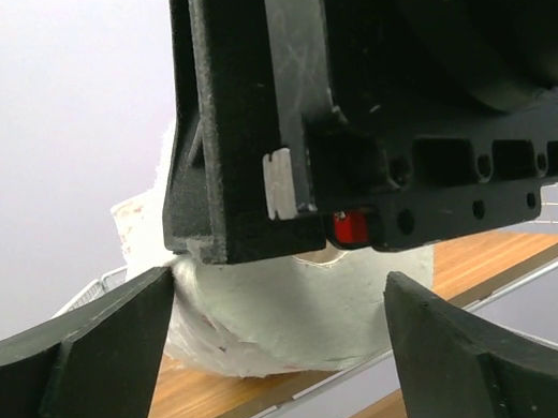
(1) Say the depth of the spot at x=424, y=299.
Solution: 10.9 centimeters
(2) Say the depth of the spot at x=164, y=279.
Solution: 14.0 centimeters
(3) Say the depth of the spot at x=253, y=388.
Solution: 20.8 centimeters
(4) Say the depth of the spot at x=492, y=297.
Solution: 23.3 centimeters
